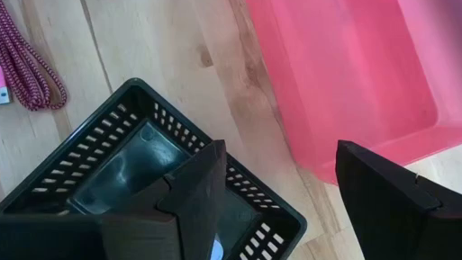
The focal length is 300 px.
**is the pink bin located at [385, 74] on the right of the claw? (yes/no)**
Yes.

**Compared to the pink bin located at [385, 74], which way vertically is the black basket located at [263, 225] in the image, down or up?**
down

**Which is it in the photo: is the pink bin located at [385, 74] to the left or to the right of the black basket located at [263, 225]?**
right

